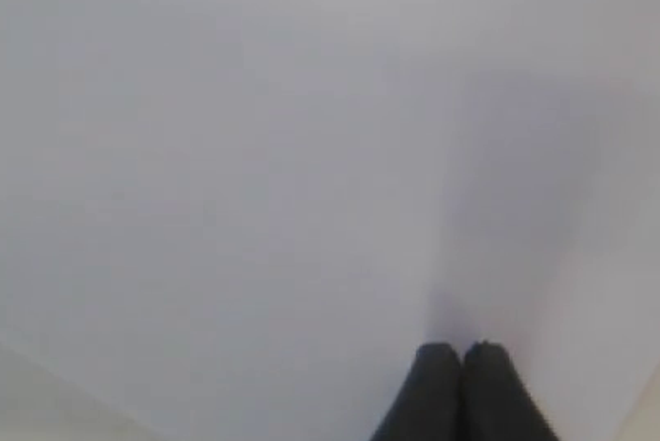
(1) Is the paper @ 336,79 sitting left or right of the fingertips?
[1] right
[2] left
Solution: 2
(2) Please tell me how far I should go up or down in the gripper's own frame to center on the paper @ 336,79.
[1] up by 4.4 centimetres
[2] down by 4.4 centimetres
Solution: 1
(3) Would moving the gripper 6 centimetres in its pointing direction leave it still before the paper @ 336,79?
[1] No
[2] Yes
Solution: 1
